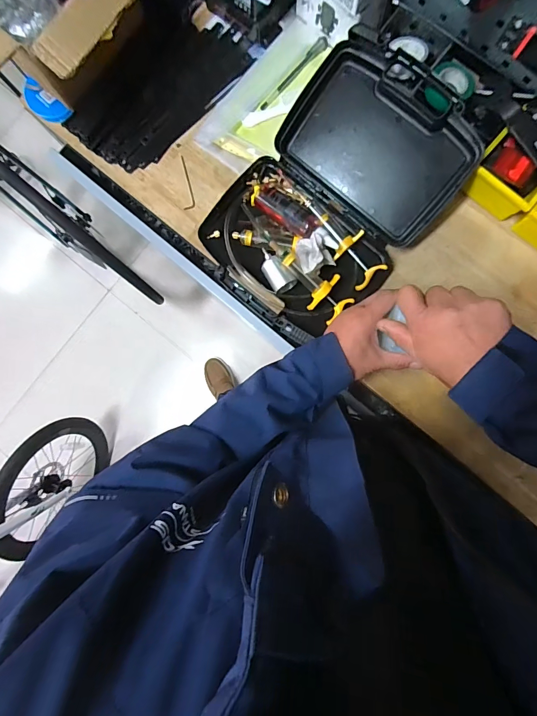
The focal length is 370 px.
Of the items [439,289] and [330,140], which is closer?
[439,289]

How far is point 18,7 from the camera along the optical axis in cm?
48.2

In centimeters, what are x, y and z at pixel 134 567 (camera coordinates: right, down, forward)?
(-8.6, 13.4, 23.7)

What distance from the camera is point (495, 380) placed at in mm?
346

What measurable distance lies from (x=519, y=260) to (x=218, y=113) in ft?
1.787

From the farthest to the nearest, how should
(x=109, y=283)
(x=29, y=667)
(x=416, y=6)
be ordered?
(x=109, y=283), (x=416, y=6), (x=29, y=667)

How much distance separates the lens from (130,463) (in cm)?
37.4

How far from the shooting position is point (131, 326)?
4.950 ft

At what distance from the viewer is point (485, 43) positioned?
52.2 centimetres

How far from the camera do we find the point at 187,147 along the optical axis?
0.618 metres

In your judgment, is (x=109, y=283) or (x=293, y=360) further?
(x=109, y=283)

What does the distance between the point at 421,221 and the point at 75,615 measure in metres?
0.607

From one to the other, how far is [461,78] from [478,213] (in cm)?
18.9

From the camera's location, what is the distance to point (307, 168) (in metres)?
0.591

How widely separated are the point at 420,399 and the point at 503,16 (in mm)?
527

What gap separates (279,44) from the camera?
1.982 ft

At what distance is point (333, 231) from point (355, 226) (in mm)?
34

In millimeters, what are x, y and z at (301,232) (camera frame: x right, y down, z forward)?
(50, -191, 565)

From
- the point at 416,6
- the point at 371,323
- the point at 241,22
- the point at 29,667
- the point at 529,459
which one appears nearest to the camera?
the point at 29,667

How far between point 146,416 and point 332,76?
4.391 feet

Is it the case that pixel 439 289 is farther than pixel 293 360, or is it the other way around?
pixel 293 360

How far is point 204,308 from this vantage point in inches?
59.89

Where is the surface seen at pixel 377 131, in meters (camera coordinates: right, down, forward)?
(0.165, -0.344, 0.564)
